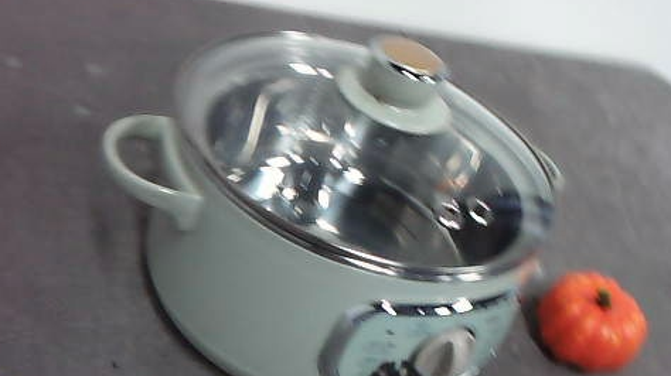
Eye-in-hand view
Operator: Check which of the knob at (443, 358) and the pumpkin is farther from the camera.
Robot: pumpkin
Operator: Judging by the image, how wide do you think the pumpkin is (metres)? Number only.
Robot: 0.080
